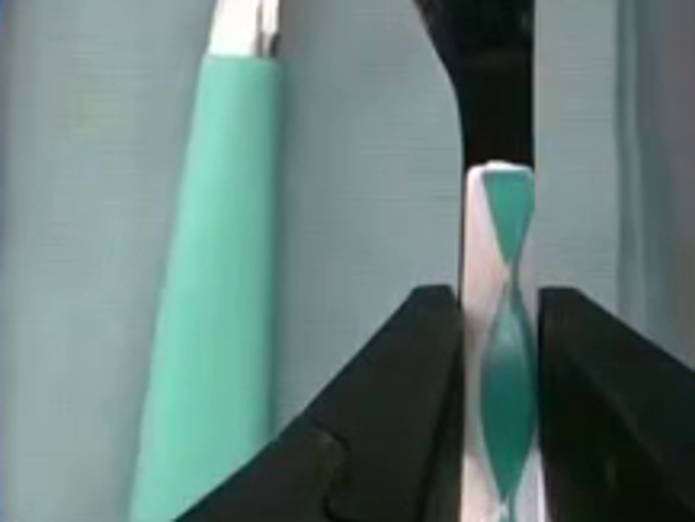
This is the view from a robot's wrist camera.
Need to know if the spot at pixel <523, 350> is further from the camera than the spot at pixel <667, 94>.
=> No
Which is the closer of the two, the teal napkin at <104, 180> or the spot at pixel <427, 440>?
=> The spot at pixel <427, 440>
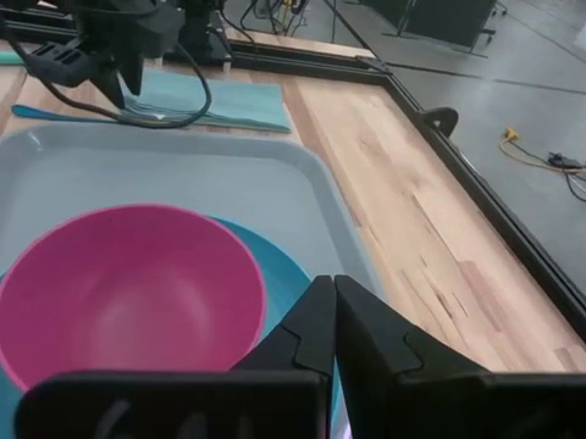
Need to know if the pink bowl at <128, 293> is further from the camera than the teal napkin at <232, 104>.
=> No
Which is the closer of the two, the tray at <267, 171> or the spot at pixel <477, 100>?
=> The tray at <267, 171>
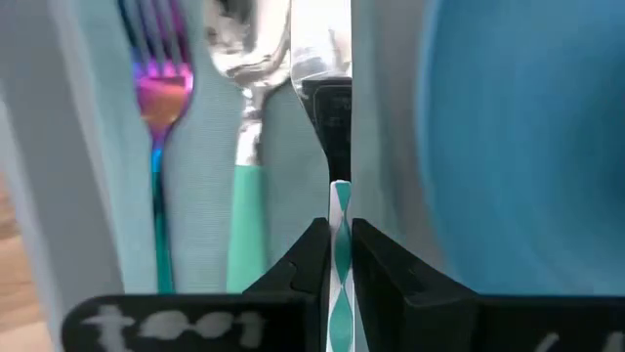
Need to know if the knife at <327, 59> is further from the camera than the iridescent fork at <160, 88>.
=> No
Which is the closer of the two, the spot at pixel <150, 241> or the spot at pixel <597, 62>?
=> The spot at pixel <597, 62>
